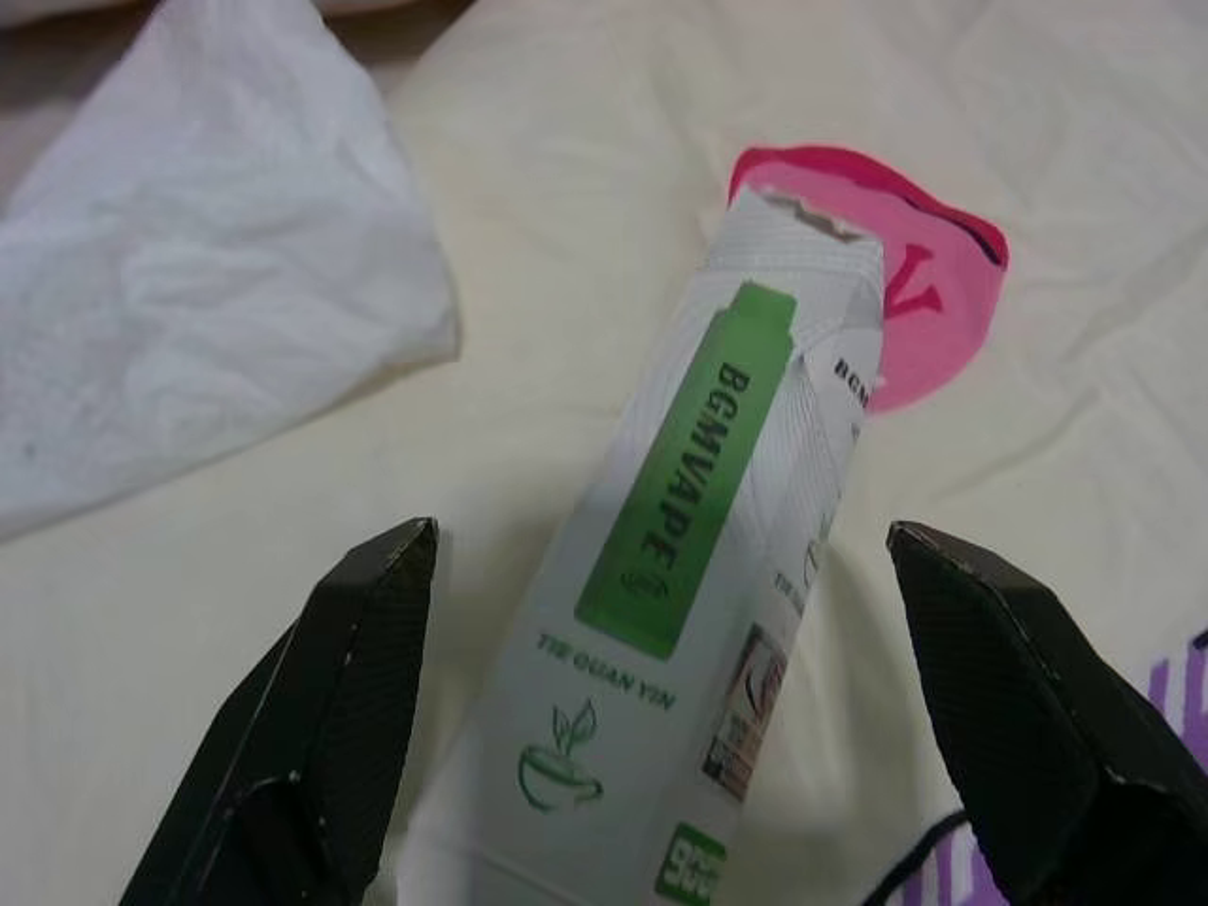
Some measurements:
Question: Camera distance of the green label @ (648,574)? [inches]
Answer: approx. 4.4 in

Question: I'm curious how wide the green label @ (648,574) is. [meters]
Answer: approx. 0.015 m

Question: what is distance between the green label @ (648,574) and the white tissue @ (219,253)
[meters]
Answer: approx. 0.087 m

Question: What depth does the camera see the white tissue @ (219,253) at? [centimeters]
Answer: approx. 12.0 cm

